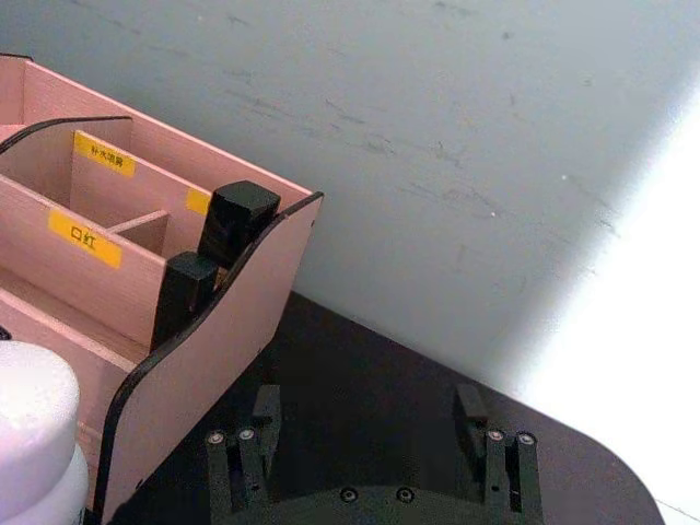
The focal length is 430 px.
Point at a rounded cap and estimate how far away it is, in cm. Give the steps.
Pixel: (34, 436)
Edges: (39, 347), (39, 499)
Apparent span = 499 - 347 = 152 px
Physical span ≈ 3.5 cm
Depth = focal length · physical span / apparent span = 430 · 3.5 / 152 = 9.9 cm
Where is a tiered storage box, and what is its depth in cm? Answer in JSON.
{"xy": [207, 339], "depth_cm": 22.3}
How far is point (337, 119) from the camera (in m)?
0.391
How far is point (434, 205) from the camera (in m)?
0.398
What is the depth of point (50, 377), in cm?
10.1
